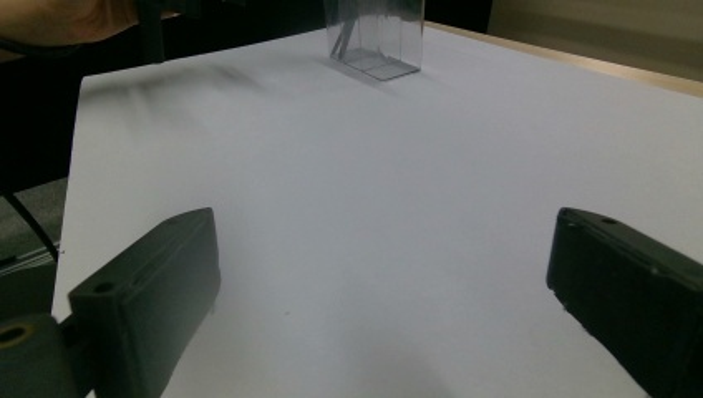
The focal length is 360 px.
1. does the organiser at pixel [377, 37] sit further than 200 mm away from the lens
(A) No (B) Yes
B
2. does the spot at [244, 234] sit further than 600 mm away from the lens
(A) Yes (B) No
B
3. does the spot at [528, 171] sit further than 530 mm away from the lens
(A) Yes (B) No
B
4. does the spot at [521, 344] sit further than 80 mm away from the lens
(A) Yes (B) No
A
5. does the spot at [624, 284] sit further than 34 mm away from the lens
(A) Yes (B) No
A
